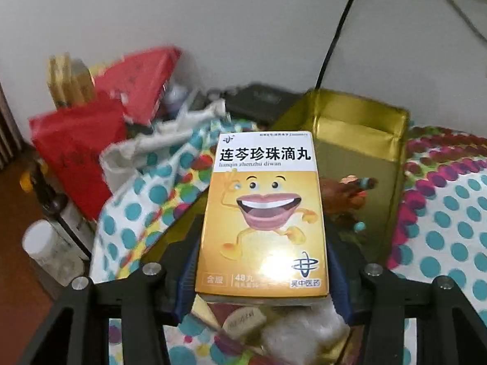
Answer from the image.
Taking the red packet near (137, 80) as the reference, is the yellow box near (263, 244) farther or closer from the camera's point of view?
closer
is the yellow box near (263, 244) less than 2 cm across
no
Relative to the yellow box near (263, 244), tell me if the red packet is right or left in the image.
left
